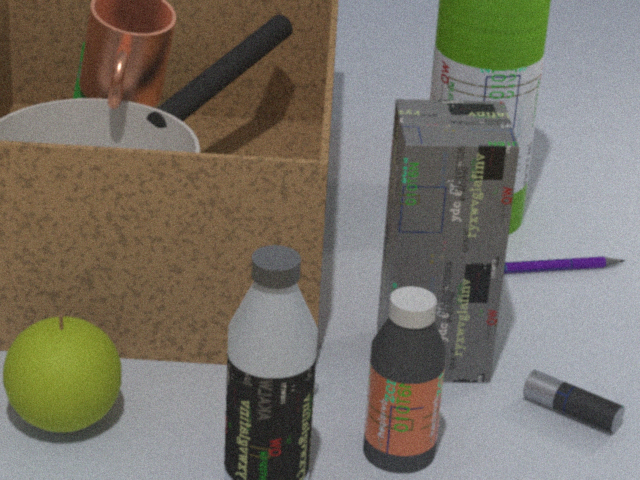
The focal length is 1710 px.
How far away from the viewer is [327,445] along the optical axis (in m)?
1.168

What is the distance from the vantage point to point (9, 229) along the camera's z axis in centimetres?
119.2

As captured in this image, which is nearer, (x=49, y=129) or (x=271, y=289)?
(x=271, y=289)

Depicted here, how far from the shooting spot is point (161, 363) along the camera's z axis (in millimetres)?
1241

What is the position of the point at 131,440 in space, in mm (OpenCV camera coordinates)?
(-128, 136, 1161)

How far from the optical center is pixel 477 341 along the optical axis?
4.009ft

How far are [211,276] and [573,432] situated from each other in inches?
10.87

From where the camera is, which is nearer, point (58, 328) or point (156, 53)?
point (58, 328)

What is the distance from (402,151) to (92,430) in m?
0.284

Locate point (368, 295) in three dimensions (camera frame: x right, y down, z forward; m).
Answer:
(0.038, 0.043, 1.335)

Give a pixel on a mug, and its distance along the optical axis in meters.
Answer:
(127, 54), 1.350 meters

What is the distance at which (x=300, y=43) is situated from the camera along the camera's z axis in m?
1.543

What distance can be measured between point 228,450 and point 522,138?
420 millimetres

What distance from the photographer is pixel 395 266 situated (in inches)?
46.69

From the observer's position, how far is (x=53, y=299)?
1.220 meters

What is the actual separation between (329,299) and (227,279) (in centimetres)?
14.2

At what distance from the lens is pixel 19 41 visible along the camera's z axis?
5.089 feet

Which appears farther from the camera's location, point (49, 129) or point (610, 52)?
point (610, 52)
